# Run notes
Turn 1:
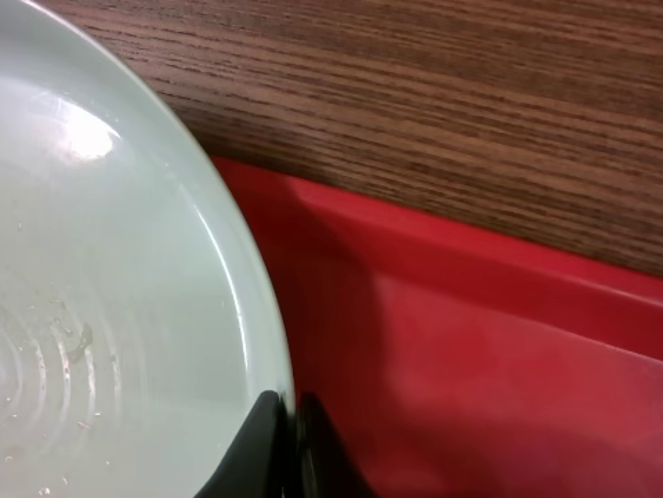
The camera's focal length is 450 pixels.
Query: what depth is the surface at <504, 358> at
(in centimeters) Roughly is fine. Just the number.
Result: 11
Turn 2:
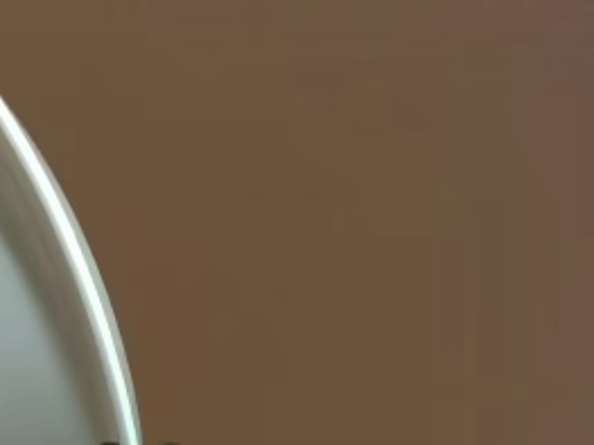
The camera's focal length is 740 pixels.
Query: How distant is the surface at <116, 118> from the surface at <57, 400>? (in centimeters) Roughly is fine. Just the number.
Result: 32
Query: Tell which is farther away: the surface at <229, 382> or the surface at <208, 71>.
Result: surface at <229, 382>
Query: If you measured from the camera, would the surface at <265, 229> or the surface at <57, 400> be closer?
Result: surface at <57, 400>
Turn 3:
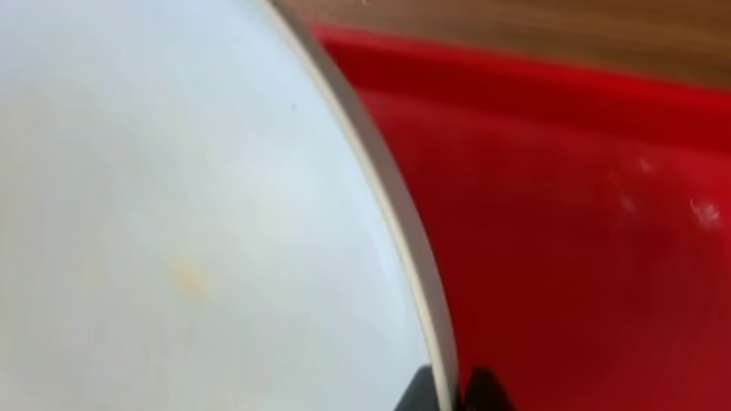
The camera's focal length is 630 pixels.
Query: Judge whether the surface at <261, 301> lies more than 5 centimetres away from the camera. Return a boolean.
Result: True
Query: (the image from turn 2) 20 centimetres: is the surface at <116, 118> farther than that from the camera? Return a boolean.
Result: True
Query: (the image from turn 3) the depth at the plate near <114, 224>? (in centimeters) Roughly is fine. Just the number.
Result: 12
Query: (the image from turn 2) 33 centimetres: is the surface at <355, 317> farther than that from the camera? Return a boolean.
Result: True
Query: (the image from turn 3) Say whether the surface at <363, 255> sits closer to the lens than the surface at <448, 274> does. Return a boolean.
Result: True
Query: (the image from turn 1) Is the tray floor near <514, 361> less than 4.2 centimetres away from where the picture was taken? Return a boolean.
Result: False
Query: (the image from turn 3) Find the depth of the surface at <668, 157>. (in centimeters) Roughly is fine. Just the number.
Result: 18
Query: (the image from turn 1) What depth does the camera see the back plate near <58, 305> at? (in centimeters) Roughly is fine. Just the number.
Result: 11
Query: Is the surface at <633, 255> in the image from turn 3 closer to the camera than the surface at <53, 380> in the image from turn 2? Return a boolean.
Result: False
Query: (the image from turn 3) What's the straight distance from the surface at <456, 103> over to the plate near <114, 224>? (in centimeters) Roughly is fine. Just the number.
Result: 11
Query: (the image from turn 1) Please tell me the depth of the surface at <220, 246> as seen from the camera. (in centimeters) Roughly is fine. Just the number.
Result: 11
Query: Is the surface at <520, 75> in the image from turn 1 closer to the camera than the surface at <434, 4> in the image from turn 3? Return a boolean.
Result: True
